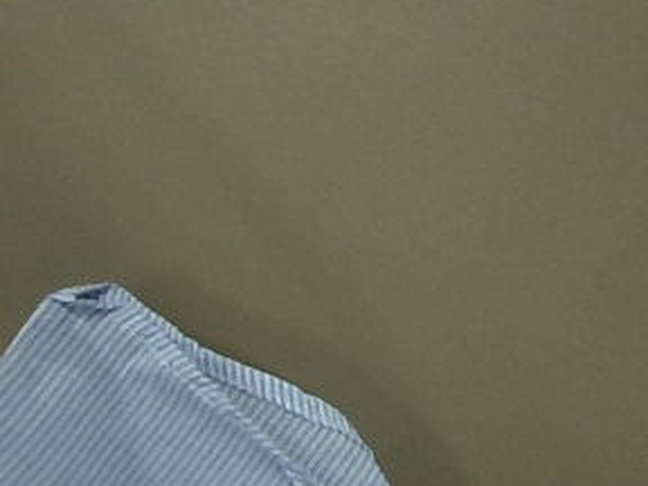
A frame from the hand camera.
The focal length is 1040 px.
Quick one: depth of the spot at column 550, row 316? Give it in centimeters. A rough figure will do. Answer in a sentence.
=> The distance between the lens and the spot at column 550, row 316 is 30 centimeters.
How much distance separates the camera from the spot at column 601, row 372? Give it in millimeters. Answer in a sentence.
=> The depth of the spot at column 601, row 372 is 293 millimeters.
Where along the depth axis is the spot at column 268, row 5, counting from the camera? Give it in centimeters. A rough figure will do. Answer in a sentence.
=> From where the picture was taken, the spot at column 268, row 5 is about 32 centimeters away.
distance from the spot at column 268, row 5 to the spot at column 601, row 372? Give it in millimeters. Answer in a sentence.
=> As the crow flies, the spot at column 268, row 5 to the spot at column 601, row 372 is 147 millimeters.
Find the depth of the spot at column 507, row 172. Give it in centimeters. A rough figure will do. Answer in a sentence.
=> The estimated depth of the spot at column 507, row 172 from the camera is 30 centimeters.
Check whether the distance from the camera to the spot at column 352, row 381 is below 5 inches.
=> No.
